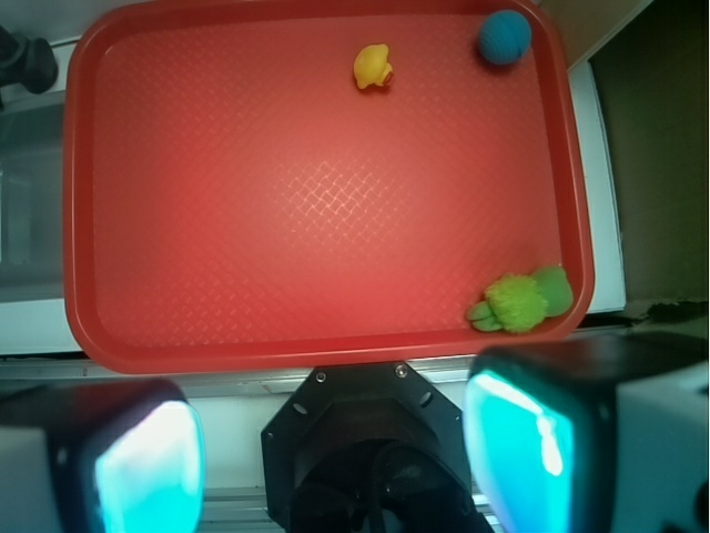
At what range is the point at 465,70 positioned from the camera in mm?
311

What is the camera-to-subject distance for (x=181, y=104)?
0.306 m

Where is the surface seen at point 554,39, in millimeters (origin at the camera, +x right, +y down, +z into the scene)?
(188, -201, 296)

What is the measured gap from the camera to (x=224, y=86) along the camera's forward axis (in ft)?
1.009

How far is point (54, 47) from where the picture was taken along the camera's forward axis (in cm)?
32.0

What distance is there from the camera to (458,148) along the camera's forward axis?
30.6 cm

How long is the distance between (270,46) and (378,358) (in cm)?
27.9

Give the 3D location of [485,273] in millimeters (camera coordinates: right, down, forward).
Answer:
(122, 2, 300)

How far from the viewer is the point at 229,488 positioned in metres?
0.297

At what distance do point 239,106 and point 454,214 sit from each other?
204 mm

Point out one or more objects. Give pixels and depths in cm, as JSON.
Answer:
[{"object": "green animal", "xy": [520, 301], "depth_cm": 27.3}]

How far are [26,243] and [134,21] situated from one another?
0.223m

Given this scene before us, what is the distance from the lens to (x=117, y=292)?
29.6 centimetres

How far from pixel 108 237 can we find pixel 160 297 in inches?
2.70

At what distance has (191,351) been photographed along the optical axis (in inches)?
11.30
